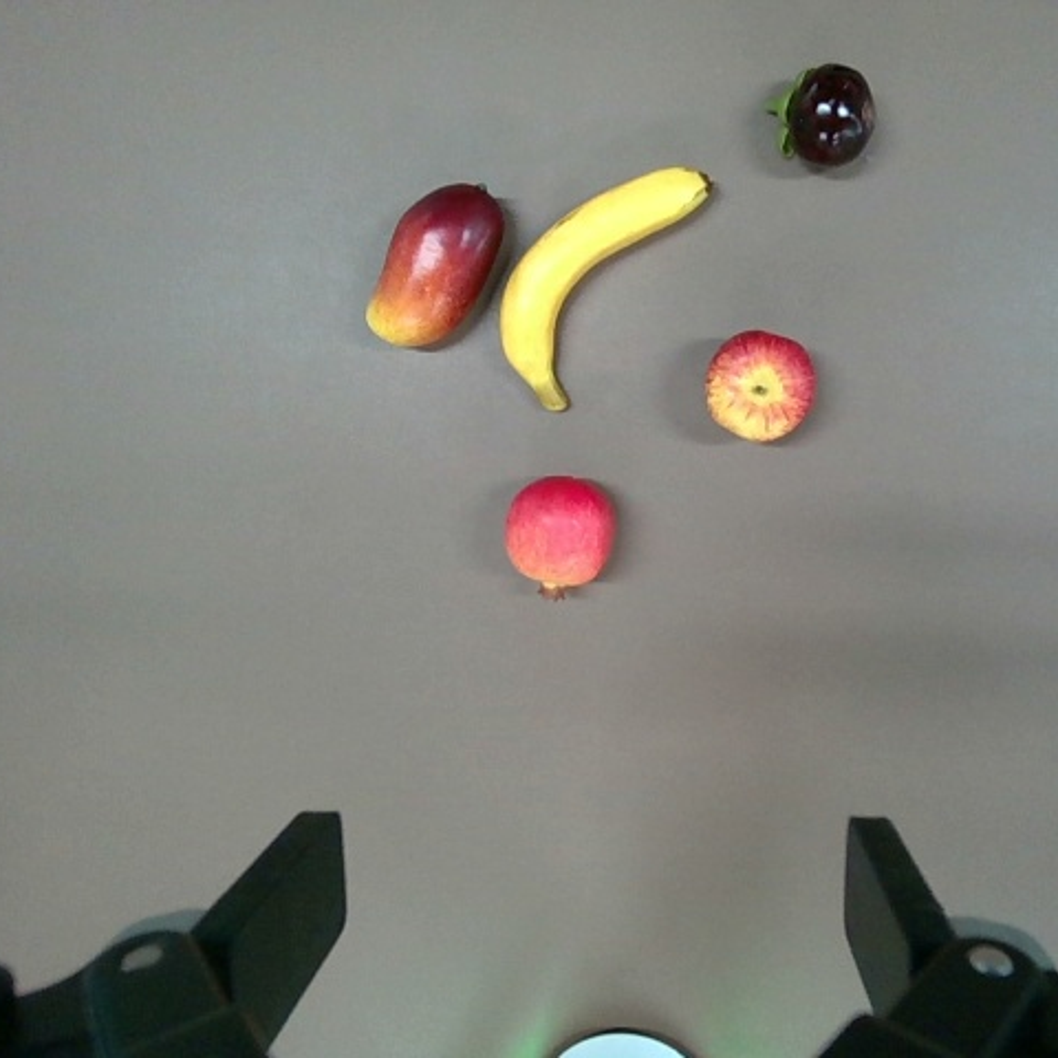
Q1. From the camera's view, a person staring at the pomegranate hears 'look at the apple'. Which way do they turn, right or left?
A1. right

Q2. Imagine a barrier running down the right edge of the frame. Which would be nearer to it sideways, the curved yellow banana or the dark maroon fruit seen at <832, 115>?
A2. the dark maroon fruit

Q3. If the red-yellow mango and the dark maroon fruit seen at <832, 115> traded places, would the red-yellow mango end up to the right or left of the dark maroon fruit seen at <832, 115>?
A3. right

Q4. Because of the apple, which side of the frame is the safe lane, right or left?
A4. left

